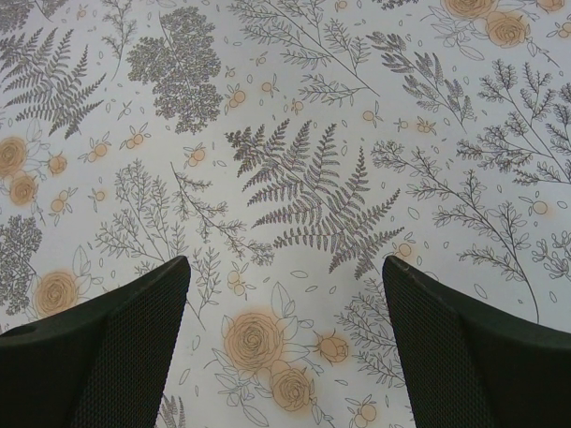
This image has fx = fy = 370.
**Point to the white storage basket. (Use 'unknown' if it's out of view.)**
unknown

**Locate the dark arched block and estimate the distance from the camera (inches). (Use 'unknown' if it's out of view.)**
unknown

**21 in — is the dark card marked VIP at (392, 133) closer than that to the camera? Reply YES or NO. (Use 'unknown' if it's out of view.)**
unknown

